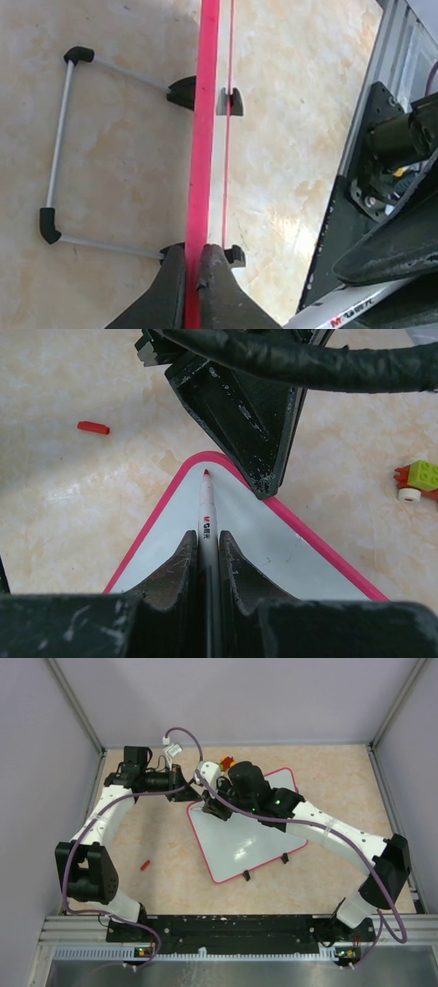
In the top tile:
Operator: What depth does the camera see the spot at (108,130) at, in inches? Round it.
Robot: 16
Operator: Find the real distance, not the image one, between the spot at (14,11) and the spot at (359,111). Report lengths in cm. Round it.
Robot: 45
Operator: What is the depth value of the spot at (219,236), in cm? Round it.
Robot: 47
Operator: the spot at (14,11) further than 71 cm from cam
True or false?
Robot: false
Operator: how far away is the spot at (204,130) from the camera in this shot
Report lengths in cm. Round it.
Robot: 16
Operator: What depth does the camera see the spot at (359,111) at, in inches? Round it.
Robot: 27
